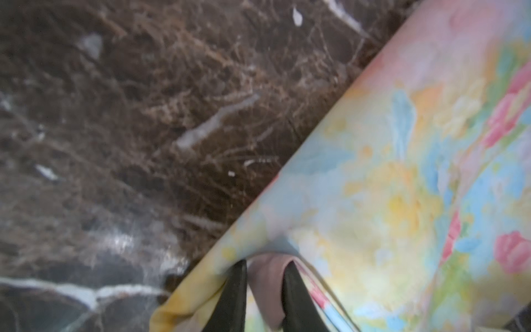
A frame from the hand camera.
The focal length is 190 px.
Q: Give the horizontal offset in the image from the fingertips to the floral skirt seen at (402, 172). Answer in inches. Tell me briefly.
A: Looks like 2.9 inches to the right.
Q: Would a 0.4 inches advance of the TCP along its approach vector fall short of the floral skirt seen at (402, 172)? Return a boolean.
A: true
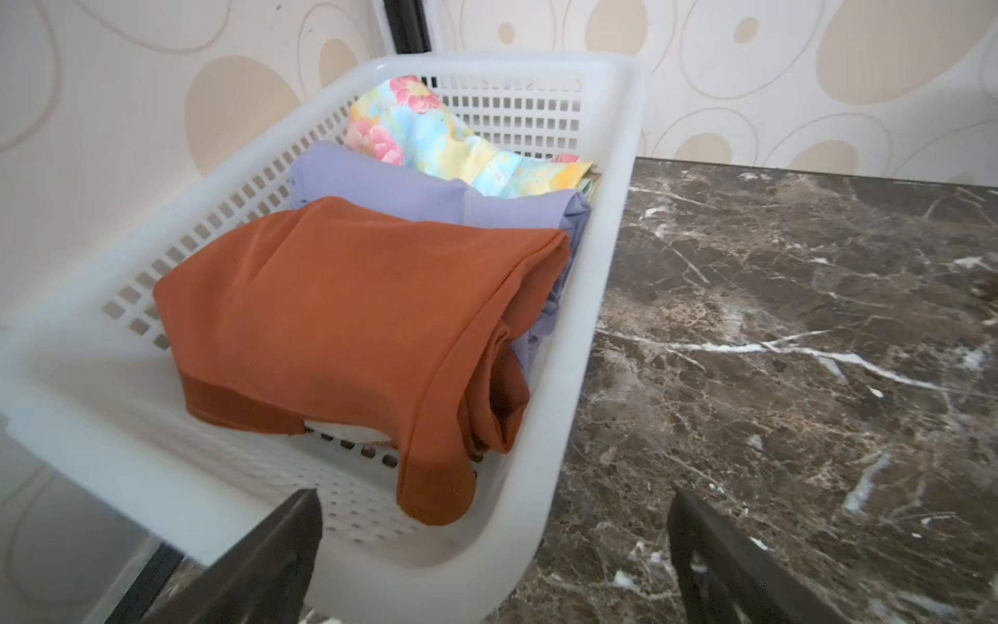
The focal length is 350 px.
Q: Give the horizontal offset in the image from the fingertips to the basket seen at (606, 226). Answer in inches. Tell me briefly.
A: Looks like 2.0 inches to the right.
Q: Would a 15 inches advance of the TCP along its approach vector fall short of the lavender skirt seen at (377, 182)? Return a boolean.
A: false
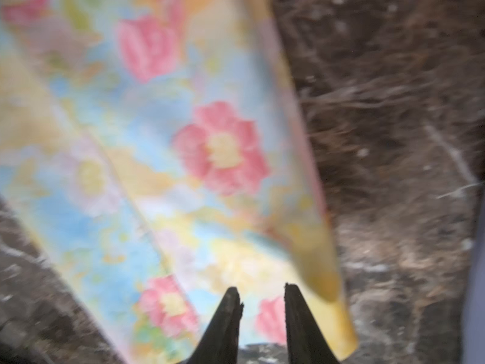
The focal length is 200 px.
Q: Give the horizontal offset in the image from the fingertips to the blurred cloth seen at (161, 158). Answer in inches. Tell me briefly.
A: Looks like 2.2 inches to the left.
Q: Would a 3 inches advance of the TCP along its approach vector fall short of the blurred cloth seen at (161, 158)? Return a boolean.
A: false
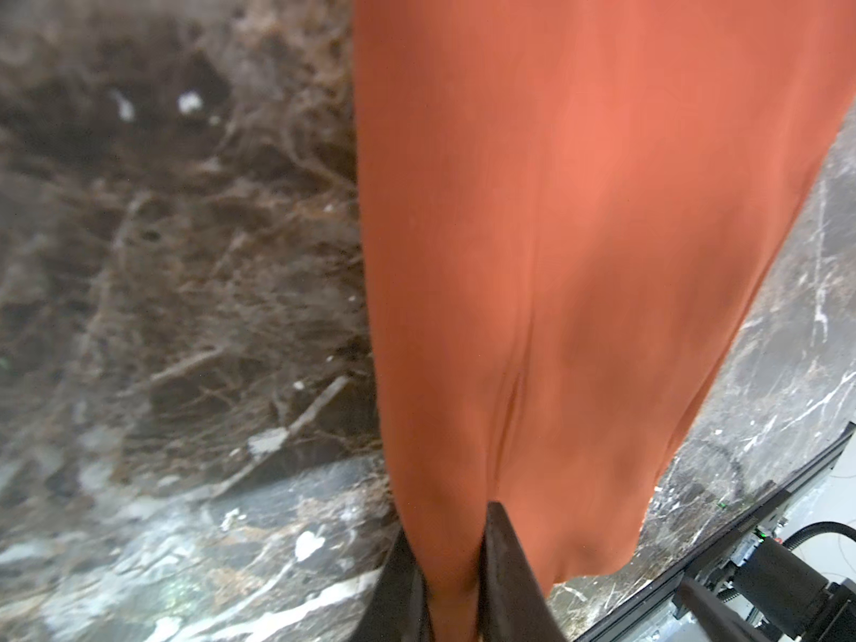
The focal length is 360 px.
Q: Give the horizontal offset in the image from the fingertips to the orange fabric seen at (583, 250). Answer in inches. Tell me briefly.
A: Looks like 1.4 inches to the right.
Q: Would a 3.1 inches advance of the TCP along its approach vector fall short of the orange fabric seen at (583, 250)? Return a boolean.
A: false
